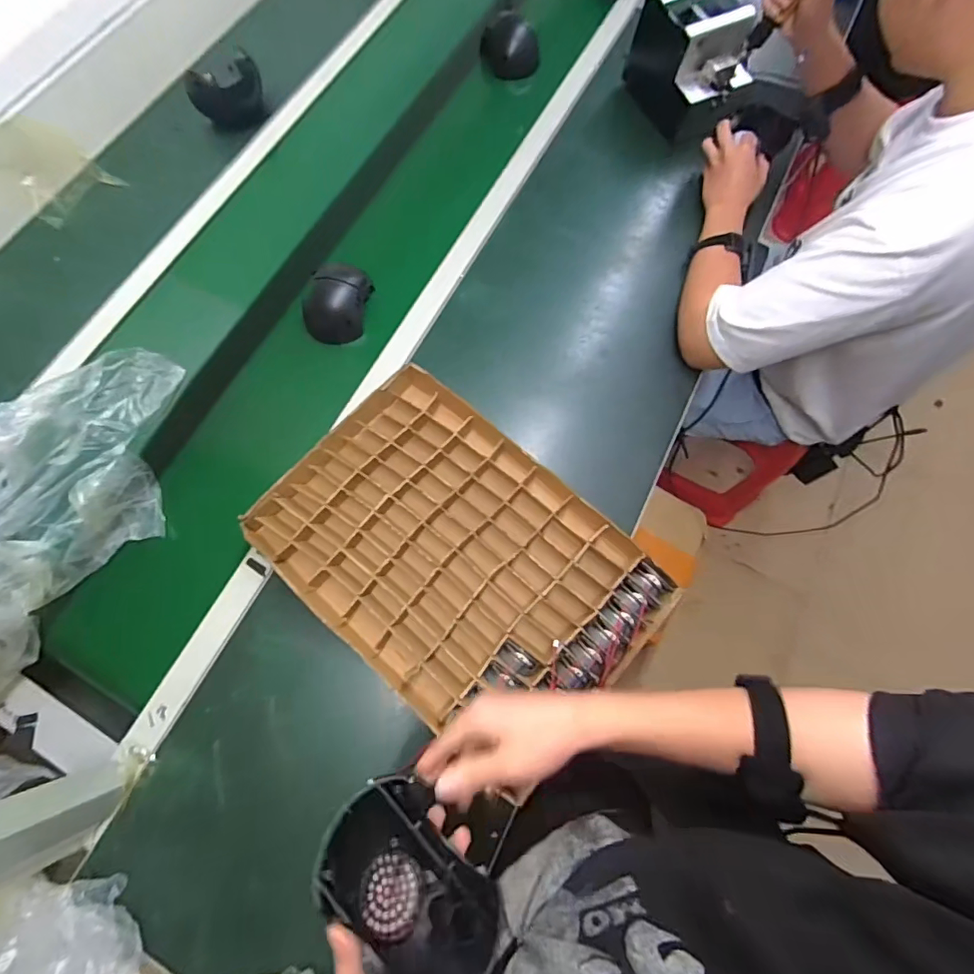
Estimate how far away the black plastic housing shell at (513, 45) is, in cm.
93.7
